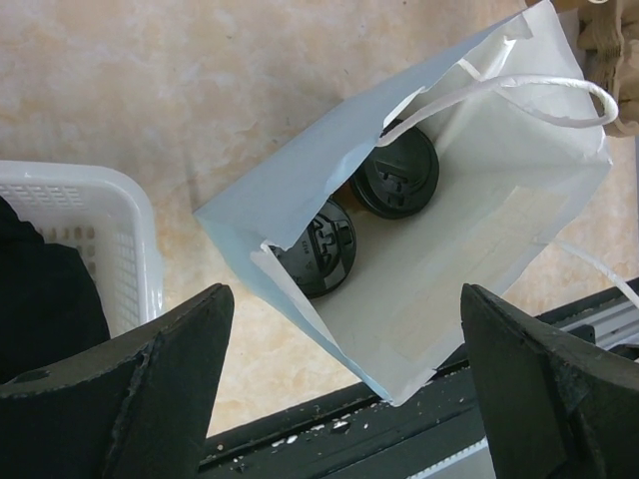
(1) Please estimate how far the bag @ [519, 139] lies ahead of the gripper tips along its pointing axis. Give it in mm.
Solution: 175 millimeters
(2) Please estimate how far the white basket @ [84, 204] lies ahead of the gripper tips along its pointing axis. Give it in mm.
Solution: 159 millimeters
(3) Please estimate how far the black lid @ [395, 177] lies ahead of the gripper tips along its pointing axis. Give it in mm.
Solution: 204 millimeters
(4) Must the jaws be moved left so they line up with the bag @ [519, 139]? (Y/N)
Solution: N
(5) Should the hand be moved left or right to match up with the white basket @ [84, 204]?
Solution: left
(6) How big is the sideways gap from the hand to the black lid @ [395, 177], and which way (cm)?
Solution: 4.3 centimeters right
